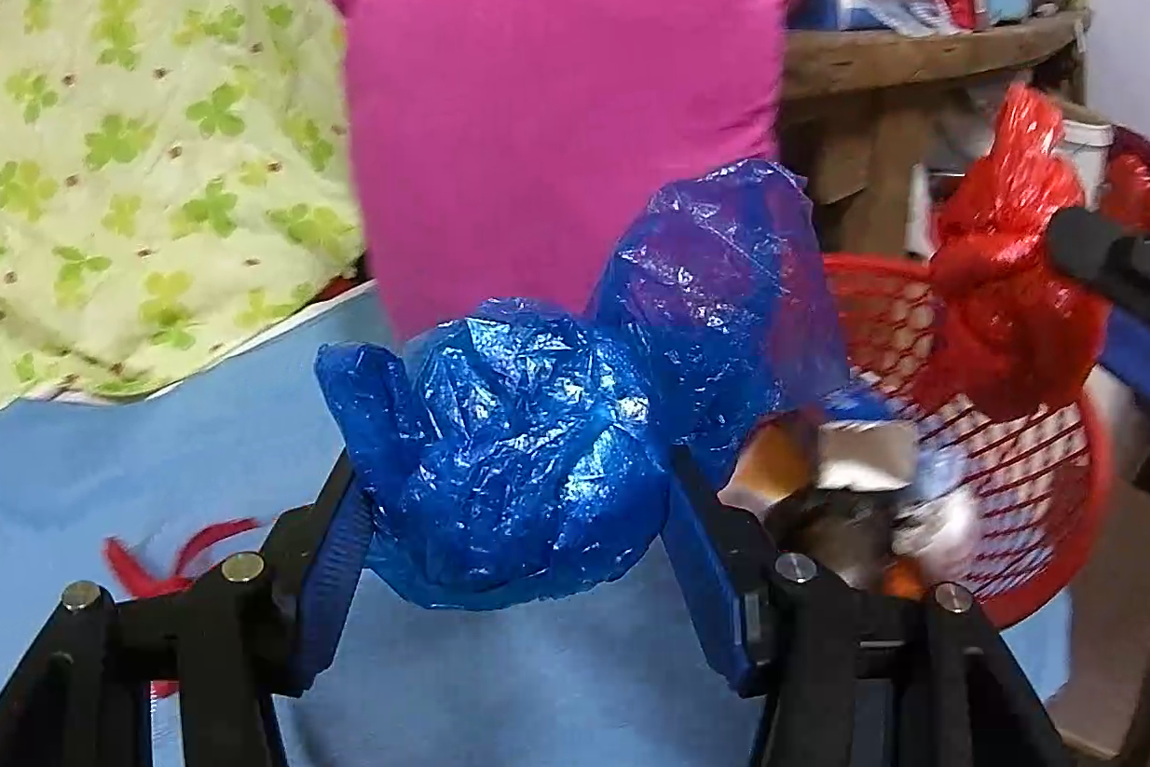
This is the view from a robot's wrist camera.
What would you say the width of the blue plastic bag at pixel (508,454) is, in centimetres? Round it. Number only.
5
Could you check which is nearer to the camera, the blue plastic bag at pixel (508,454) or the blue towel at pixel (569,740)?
blue plastic bag
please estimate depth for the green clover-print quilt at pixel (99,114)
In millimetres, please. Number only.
748
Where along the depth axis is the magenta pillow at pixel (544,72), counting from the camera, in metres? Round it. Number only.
0.32
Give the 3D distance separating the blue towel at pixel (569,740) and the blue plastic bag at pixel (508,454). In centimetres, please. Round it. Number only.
24
